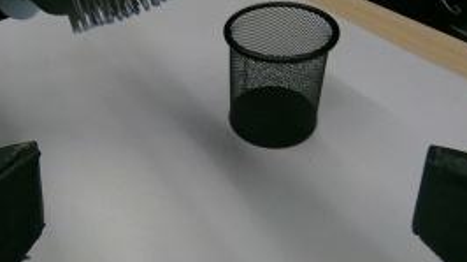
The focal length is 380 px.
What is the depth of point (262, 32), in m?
0.349
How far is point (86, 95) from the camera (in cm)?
42.3
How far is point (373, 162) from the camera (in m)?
0.322
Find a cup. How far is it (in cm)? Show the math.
Position in the image: (281, 34)
Endpoints: (281, 2), (281, 146)
Span in the image = 146 - 2 = 144 px
Actual span ≈ 12.7 cm
Distance from the camera = focal length · actual span / span in the image = 380 · 12.7 / 144 = 33.5 cm
